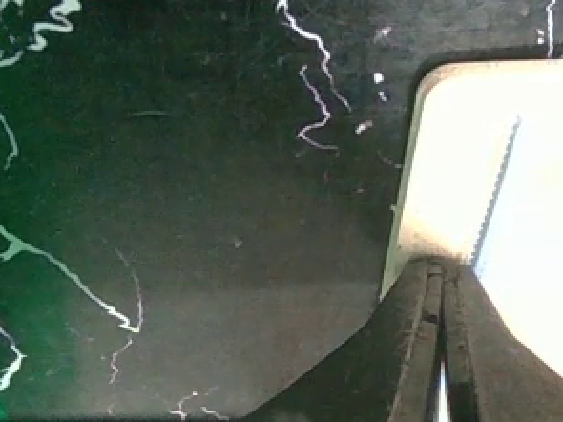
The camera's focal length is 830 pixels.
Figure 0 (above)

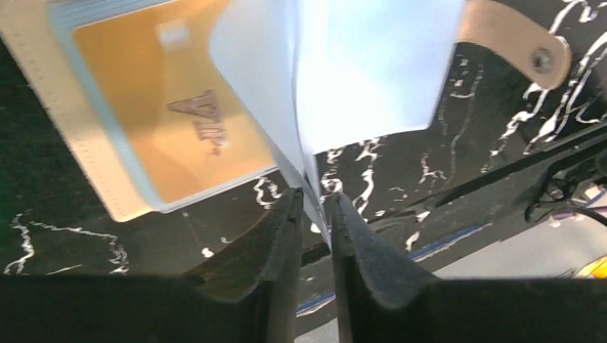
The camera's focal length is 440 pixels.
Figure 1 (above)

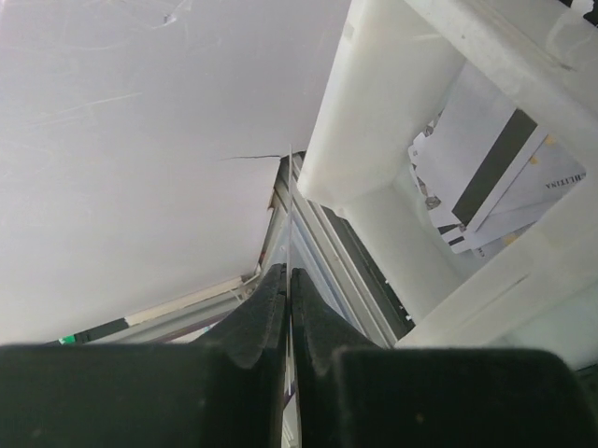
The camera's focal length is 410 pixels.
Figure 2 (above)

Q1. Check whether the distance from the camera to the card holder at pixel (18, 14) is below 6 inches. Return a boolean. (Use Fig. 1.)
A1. True

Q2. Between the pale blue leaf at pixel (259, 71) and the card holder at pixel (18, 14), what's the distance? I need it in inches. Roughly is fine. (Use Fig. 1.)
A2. 3

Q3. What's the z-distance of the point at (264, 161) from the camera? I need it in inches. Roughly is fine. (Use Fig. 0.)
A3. 5

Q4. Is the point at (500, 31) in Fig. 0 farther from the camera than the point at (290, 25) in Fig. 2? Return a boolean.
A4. False

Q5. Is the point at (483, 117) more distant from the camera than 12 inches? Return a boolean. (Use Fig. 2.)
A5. False

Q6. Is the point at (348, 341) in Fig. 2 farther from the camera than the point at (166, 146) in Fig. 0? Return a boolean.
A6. False

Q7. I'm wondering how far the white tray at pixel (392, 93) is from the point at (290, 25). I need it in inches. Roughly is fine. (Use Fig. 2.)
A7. 5

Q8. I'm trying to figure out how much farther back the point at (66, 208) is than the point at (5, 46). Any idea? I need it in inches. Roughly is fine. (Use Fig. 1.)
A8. 2

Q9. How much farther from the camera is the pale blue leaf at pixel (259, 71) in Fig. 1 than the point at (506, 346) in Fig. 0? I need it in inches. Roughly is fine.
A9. 2

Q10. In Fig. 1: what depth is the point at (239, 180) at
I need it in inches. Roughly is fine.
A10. 8

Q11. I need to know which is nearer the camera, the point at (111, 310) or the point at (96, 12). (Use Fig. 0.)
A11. point at (96, 12)

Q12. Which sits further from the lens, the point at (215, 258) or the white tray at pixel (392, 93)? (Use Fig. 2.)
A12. point at (215, 258)

